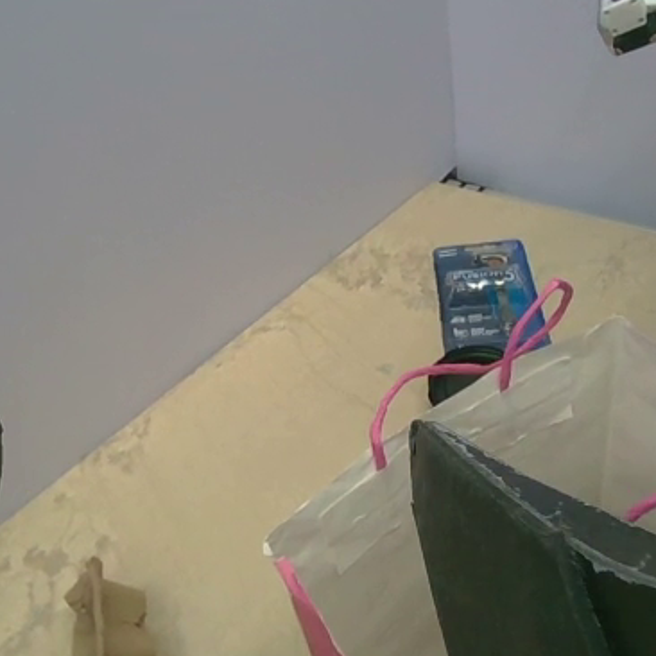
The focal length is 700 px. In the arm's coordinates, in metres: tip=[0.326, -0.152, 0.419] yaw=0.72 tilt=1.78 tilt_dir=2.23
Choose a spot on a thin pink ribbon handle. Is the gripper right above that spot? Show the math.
Thin pink ribbon handle: pixel (506, 364)
Going straight down, the gripper lands: below the picture
Error right in the picture ≈ 0.104 m
Error up in the picture ≈ 0.149 m
Picture right, in the arm's axes = (cos(yaw), sin(yaw)) = (cos(0.72), sin(0.72)) = (0.752, 0.659)
Picture up, in the arm's axes = (-sin(yaw), cos(yaw)) = (-0.659, 0.752)
Move = error right × picture right + error up × picture up = 0.104 × (0.752, 0.659) + 0.149 × (-0.659, 0.752) = (-0.020, 0.181) m
Target = tip + move = (0.326, -0.152) + (-0.020, 0.181) = (0.306, 0.029) m
Length of the move = √((-0.020)² + 0.181²) = 0.182 m
Lined up (within 0.02 m)? 0.182 ≥ 0.02, so no
